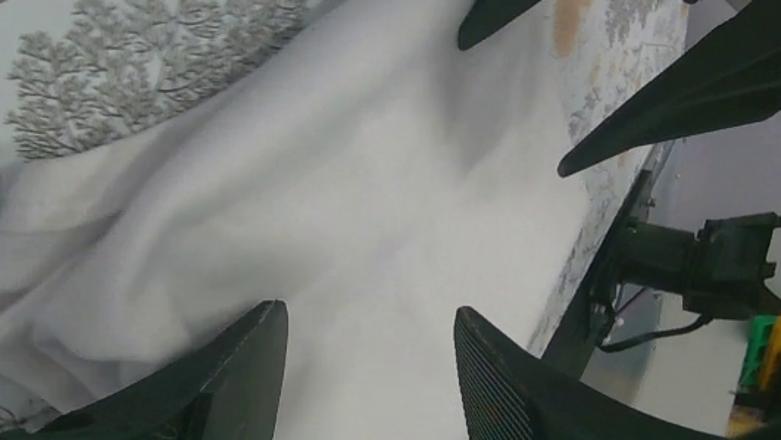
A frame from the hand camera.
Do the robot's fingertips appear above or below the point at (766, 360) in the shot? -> Above.
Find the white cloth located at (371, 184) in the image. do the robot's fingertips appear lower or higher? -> Lower.
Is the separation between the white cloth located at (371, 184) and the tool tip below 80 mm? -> Yes.
